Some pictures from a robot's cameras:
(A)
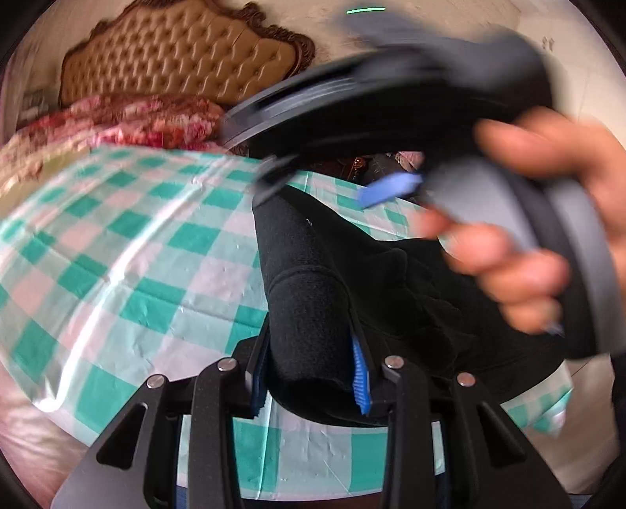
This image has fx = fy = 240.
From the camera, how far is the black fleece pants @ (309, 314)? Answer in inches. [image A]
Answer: 3.8
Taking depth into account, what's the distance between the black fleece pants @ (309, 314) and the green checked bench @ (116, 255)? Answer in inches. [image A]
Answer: 10.8
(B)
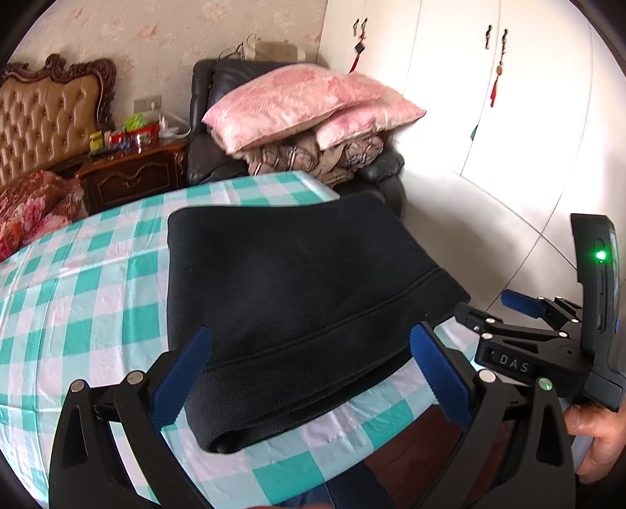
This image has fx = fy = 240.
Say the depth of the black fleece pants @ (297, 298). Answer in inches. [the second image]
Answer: 8.9
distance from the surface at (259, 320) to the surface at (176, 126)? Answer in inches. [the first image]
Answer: 34.6
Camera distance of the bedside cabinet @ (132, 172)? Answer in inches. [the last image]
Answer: 32.6
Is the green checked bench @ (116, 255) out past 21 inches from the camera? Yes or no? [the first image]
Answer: No
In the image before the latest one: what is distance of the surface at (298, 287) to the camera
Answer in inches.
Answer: 4.1
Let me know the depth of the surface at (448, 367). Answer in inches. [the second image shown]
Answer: 2.8
